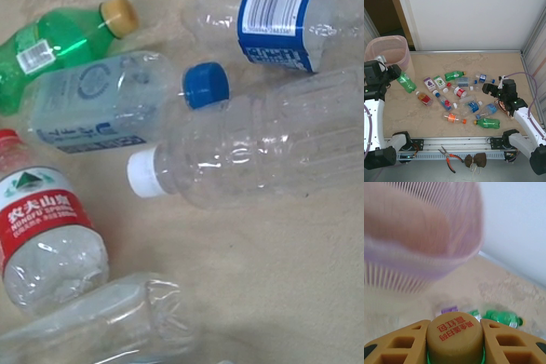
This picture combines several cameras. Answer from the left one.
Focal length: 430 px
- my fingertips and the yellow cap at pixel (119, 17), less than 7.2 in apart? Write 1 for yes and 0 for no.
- 0
